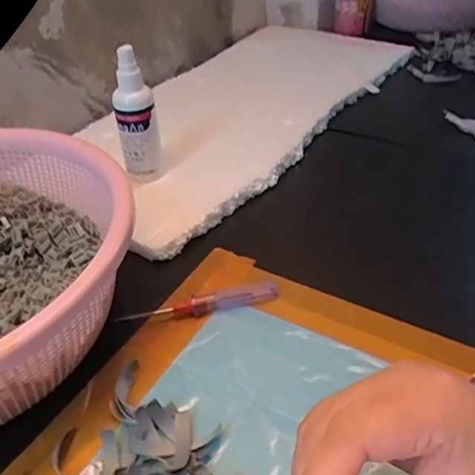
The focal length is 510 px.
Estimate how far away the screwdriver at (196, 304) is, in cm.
39.6
